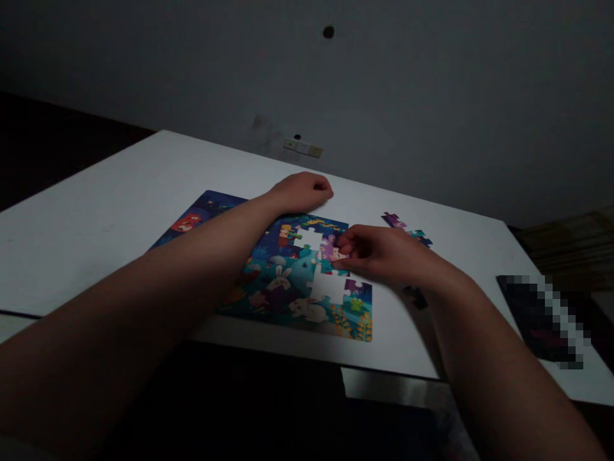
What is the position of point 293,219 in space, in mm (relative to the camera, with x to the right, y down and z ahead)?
(-24, -25, 347)

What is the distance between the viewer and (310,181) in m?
0.32

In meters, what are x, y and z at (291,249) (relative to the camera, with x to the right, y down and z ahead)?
(-0.024, 0.038, 0.305)

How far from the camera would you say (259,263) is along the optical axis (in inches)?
10.90

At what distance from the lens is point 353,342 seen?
0.804 feet

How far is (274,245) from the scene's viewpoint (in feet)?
0.99

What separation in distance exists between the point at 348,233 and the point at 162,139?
449mm

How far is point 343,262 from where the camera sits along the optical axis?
289 mm

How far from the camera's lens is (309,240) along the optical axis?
326mm

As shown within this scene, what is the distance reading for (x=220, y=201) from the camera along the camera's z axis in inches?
12.88

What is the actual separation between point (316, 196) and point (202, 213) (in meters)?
0.18

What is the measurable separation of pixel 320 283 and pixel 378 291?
0.301 ft

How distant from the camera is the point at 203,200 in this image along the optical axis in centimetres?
32.1

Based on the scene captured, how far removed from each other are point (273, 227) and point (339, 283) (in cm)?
15.1

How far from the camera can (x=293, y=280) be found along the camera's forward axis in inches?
10.77

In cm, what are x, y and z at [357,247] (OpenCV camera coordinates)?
(8.0, 3.5, 31.2)

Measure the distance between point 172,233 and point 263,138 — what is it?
118.2 centimetres

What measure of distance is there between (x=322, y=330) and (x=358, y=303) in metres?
0.07
